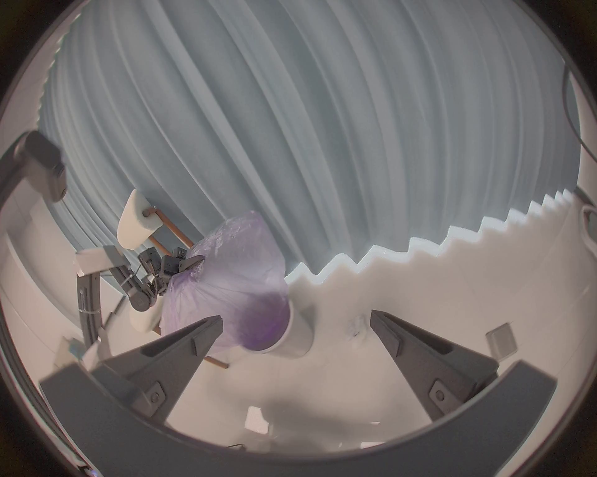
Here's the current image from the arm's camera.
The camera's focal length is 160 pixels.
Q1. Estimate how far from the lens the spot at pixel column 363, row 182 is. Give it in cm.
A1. about 53.8 cm

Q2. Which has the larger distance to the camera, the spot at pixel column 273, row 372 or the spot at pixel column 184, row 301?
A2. the spot at pixel column 273, row 372

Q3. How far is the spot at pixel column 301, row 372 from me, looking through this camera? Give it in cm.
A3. about 50.9 cm

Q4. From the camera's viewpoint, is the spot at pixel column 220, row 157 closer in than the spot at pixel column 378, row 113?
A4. no

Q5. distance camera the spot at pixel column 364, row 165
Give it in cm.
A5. about 48.9 cm

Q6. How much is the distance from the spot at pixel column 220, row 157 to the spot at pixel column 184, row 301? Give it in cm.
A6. about 48.9 cm

